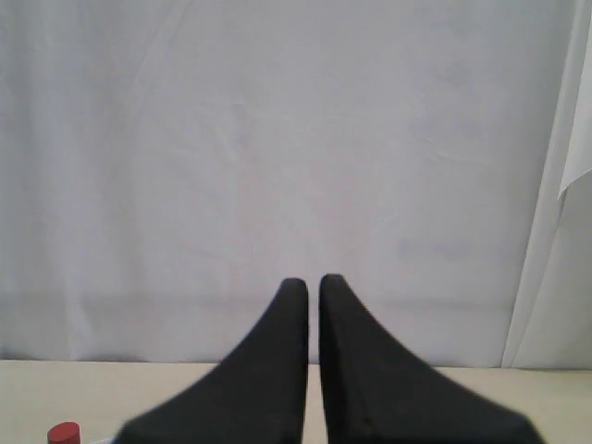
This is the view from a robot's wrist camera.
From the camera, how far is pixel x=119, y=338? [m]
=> 0.786 m
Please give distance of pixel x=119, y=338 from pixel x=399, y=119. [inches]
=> 23.2 in
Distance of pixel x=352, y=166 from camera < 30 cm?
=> no
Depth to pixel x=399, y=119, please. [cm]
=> 70.2 cm
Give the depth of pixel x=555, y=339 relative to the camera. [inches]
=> 30.0 in
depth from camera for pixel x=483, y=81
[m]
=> 0.689 m
